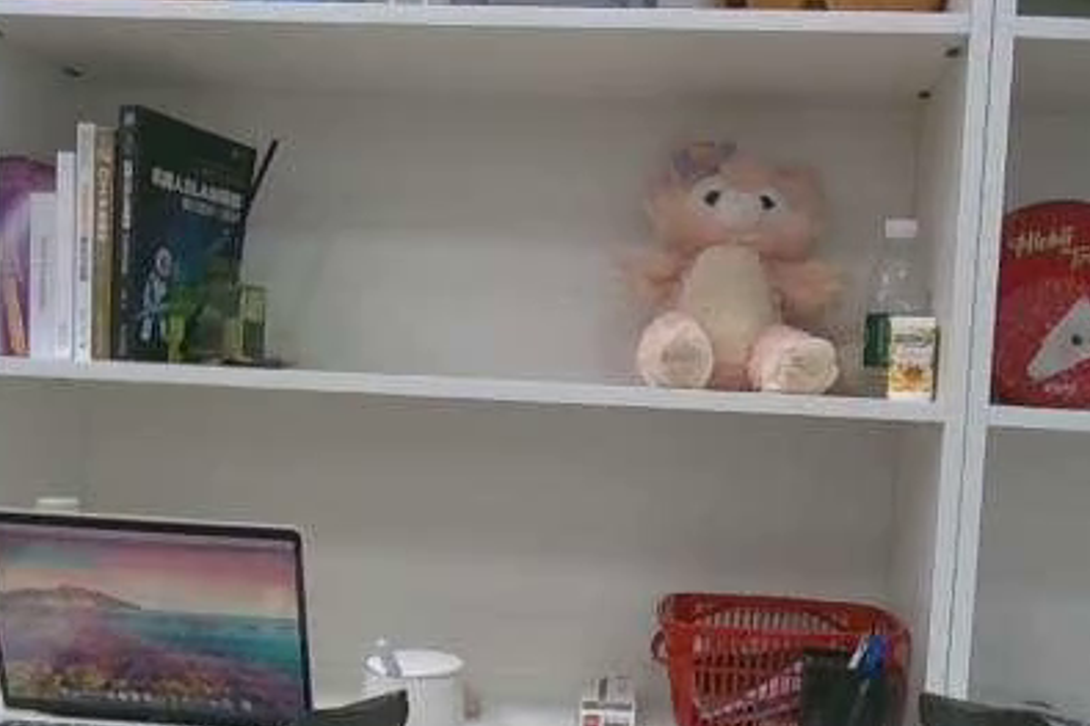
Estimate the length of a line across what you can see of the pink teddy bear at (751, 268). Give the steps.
Actual size ≈ 19.8 cm
Edges: (638, 265), (834, 271)
Apparent size = √((834 - 638)² + (271 - 265)²) = 196 px
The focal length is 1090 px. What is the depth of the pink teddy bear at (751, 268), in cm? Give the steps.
Depth = focal length × actual size / apparent size = 1090 × 19.8 / 196 = 110.1 cm
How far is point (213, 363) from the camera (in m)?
1.141
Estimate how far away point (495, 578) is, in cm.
125.0
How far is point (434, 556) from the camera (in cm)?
125.5
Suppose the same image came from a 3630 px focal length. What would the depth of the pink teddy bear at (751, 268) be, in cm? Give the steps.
Depth = focal length × actual size / apparent size = 3630 × 19.8 / 196 = 366.7 cm
